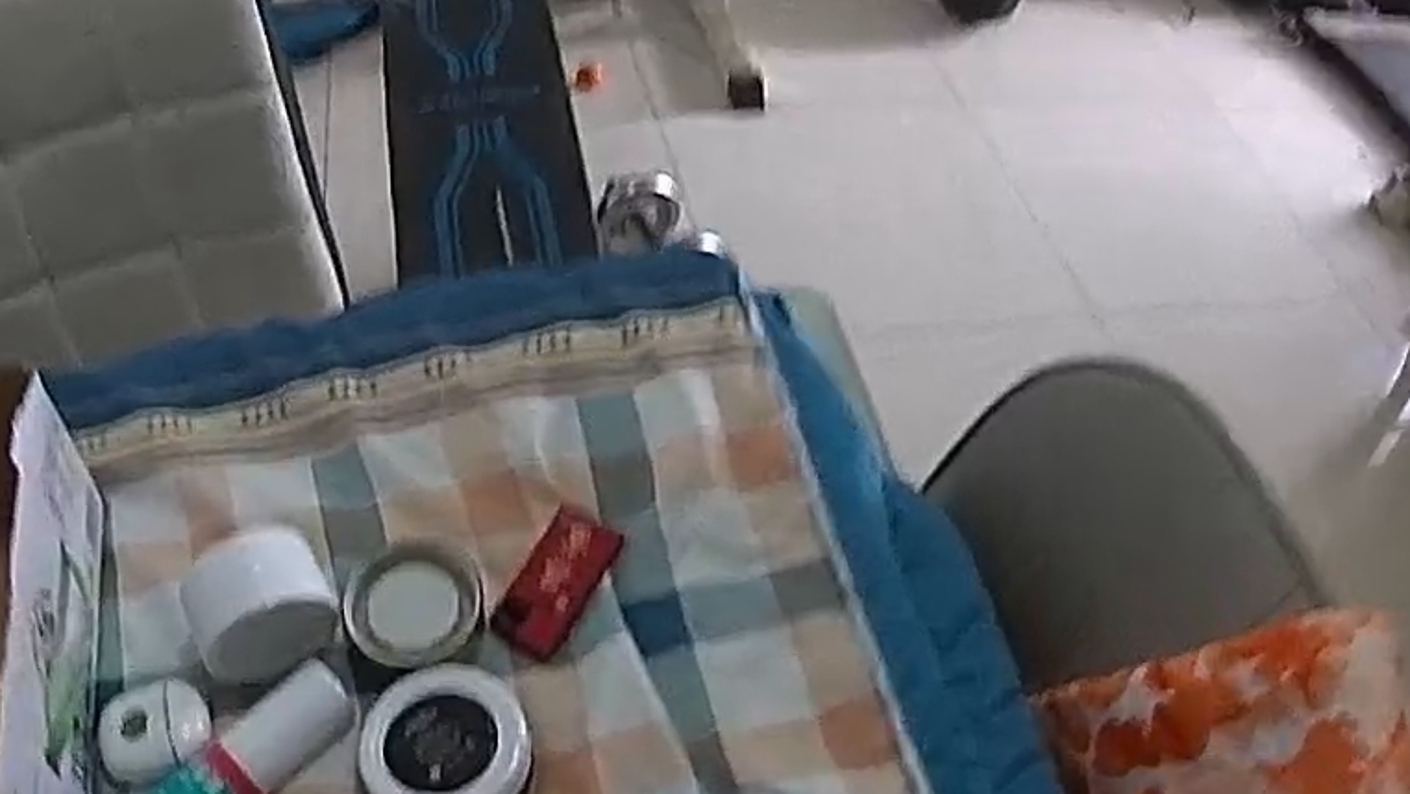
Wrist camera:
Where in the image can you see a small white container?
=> (152, 733)
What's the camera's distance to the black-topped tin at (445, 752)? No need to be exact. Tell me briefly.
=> The black-topped tin at (445, 752) sits about 18 in away.
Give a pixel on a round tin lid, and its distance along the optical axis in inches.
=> (411, 604), 20 in
